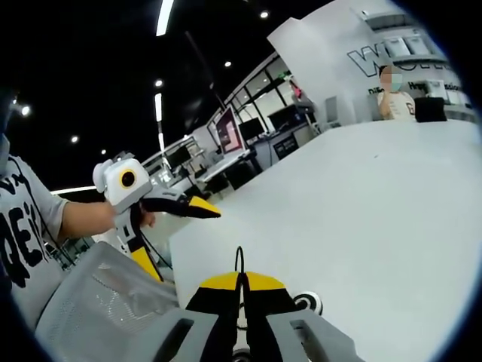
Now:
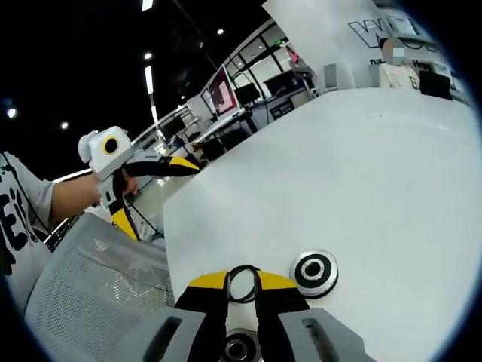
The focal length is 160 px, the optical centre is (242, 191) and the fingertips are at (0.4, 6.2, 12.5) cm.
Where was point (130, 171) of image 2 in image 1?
[147, 206]
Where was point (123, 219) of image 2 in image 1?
[143, 257]
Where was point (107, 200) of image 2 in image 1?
[125, 235]
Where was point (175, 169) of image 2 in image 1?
[194, 210]
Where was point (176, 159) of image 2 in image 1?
[195, 200]
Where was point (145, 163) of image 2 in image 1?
[164, 200]
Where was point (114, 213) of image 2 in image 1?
[133, 250]
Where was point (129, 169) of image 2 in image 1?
[146, 203]
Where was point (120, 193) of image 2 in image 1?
[138, 228]
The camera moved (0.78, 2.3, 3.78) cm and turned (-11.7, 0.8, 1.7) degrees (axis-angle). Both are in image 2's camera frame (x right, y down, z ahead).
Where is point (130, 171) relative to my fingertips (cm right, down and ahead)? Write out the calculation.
In image 1: (147, 206)
Lens distortion: too large to triangulate
Depth by eye ≈ 21.5 cm
Right of the camera ≈ -18.4 cm
Down from the camera ≈ -3.3 cm
Offset = (right, down, depth) - fingertips = (-18.4, -3.3, 21.5) - (0.4, 6.2, 12.5) = (-18.8, -9.5, 9.0) cm
Between the fingers? no
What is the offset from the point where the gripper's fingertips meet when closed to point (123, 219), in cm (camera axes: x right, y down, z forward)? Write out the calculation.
In image 1: (143, 257)
Lens distortion: too large to triangulate
Depth by eye ≈ 15.2 cm
Right of the camera ≈ -14.5 cm
Down from the camera ≈ 3.3 cm
Offset = (right, down, depth) - fingertips = (-14.5, 3.3, 15.2) - (0.4, 6.2, 12.5) = (-14.9, -2.9, 2.7) cm
Between the fingers? no
